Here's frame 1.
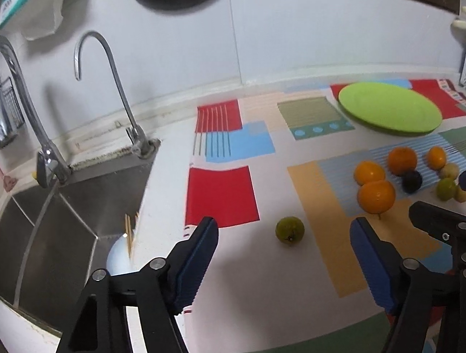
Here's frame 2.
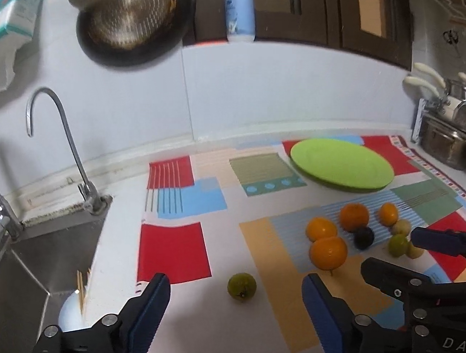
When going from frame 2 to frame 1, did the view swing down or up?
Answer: down
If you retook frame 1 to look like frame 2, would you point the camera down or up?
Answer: up
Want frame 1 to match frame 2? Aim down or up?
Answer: up
